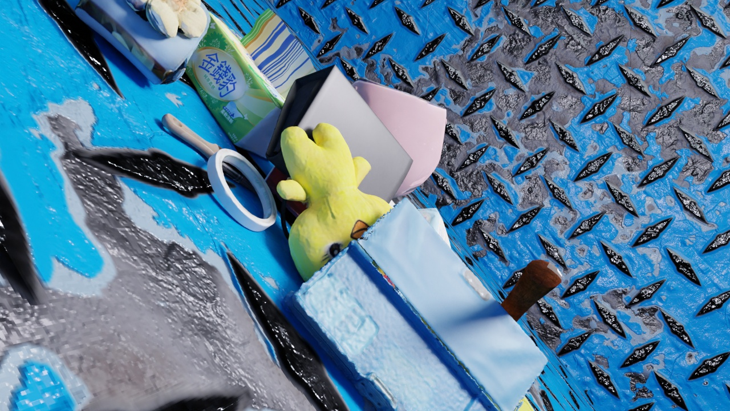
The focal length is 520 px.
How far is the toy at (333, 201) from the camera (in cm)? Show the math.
Edges: (280, 135), (362, 235)
Real size ≈ 14.0 cm
Size in the image = sqrt((362 - 280)^2 + (235 - 135)^2) = 129 px
Distance from the camera = focal length * real size / size in the image = 520 * 14.0 / 129 = 56.4 cm
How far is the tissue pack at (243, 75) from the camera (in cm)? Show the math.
Edges: (278, 16), (217, 122)
Real size ≈ 16.7 cm
Size in the image = sqrt((278 - 217)^2 + (122 - 16)^2) = 122 px
Distance from the camera = focal length * real size / size in the image = 520 * 16.7 / 122 = 71.2 cm
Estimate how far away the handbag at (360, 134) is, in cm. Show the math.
Edges: (272, 133), (412, 160)
Real size ≈ 17.3 cm
Size in the image = sqrt((412 - 272)^2 + (160 - 133)^2) = 143 px
Distance from the camera = focal length * real size / size in the image = 520 * 17.3 / 143 = 62.9 cm
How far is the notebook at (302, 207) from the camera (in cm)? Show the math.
Edges: (269, 173), (363, 187)
Real size ≈ 12.7 cm
Size in the image = sqrt((363 - 269)^2 + (187 - 173)^2) = 95 px
Distance from the camera = focal length * real size / size in the image = 520 * 12.7 / 95 = 69.5 cm
